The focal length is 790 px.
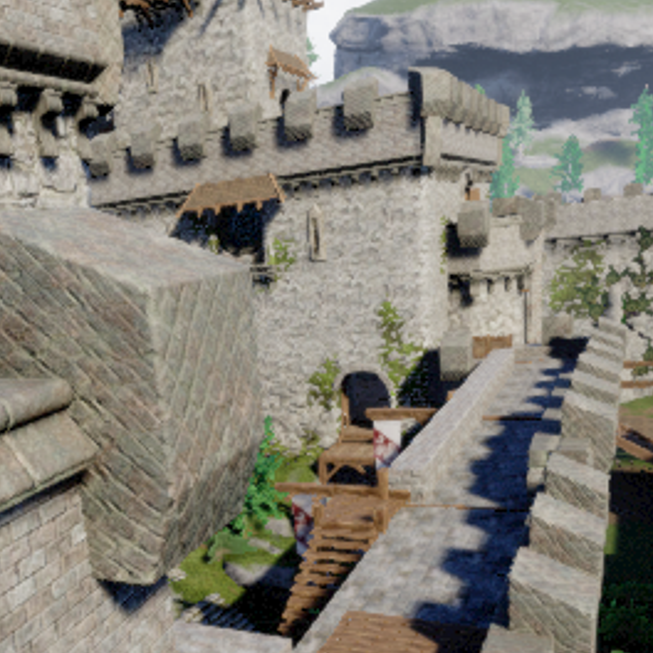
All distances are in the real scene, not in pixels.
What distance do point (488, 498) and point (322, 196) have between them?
2394 cm

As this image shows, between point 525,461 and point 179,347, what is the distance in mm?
23256

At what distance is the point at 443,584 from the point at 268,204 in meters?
30.1

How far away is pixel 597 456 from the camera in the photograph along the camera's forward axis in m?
22.4

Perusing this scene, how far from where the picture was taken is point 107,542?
4.56 m

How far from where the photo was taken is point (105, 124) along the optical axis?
65609mm

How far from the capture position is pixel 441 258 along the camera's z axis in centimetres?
4512

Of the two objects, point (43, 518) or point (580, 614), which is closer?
point (43, 518)

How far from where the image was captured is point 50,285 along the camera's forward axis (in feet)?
14.5

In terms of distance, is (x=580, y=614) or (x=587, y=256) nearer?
(x=580, y=614)

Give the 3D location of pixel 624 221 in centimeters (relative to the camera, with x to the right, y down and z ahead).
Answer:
(2263, -735, 7273)

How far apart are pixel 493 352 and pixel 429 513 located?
19.8 metres

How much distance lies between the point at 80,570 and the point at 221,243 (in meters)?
42.4

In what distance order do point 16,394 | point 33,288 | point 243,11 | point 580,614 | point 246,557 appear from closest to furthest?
point 16,394 → point 33,288 → point 580,614 → point 246,557 → point 243,11

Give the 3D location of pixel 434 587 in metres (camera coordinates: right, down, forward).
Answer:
(2.28, 5.69, 17.28)

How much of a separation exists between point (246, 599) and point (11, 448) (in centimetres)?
3286

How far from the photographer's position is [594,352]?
34.8m

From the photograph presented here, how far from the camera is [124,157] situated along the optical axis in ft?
152

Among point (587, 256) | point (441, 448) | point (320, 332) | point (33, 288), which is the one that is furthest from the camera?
point (587, 256)

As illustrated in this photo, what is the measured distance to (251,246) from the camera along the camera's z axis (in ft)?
150

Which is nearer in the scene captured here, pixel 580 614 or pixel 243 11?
pixel 580 614

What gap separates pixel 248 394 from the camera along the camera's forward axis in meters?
5.39

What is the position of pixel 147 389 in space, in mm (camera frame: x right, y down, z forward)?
(-1000, 349, 4326)
